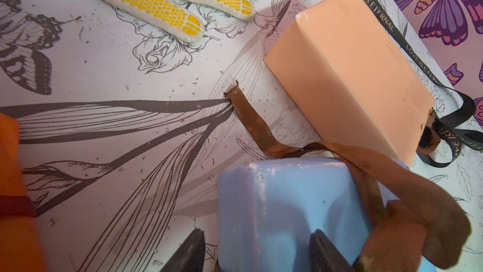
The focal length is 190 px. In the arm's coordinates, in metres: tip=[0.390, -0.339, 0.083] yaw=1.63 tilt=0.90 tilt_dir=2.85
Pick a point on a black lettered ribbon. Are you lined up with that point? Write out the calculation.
Black lettered ribbon: pixel (456, 137)
Going straight down, the gripper lands at: (258, 240)
Error right in the image ~ 0.355 m
Error up in the image ~ 0.111 m
Image right, in the arm's axes = (cos(yaw), sin(yaw)) = (cos(1.63), sin(1.63)) = (-0.059, 0.998)
Image up, in the arm's axes = (-sin(yaw), cos(yaw)) = (-0.998, -0.059)
Move = error right * image right + error up * image up = 0.355 * (-0.059, 0.998) + 0.111 * (-0.998, -0.059) = (-0.132, 0.348) m
Goal = tip + move = (0.390, -0.339) + (-0.132, 0.348) = (0.258, 0.009) m
Distance to move = sqrt((-0.132)**2 + 0.348**2) = 0.372 m
Lined up (within 0.02 m)? 0.372 >= 0.02, so no
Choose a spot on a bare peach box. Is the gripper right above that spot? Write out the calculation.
Bare peach box: pixel (335, 60)
Going straight down, the gripper lands at: (258, 240)
Error right in the image ~ 0.077 m
Error up in the image ~ 0.132 m
Image right, in the arm's axes = (cos(yaw), sin(yaw)) = (cos(1.63), sin(1.63)) = (-0.059, 0.998)
Image up, in the arm's axes = (-sin(yaw), cos(yaw)) = (-0.998, -0.059)
Move = error right * image right + error up * image up = 0.077 * (-0.059, 0.998) + 0.132 * (-0.998, -0.059) = (-0.136, 0.069) m
Goal = tip + move = (0.390, -0.339) + (-0.136, 0.069) = (0.254, -0.270) m
Distance to move = sqrt((-0.136)**2 + 0.069**2) = 0.153 m
Lined up (within 0.02 m)? 0.153 >= 0.02, so no
